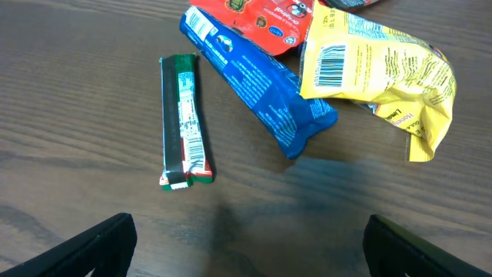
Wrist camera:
Splitting the photo into two halves along a vertical line through the gripper, is the puffed yellow packet at column 371, row 65 found in the left or right part?

right

Moving from the puffed yellow packet at column 371, row 65 to the blue packet at column 294, row 118, does the horizontal pixel coordinate increase?

no

Tearing strips off a print of this image starting at its top, which of the puffed yellow packet at column 371, row 65 or the blue packet at column 294, row 118 is torn away first?

the puffed yellow packet

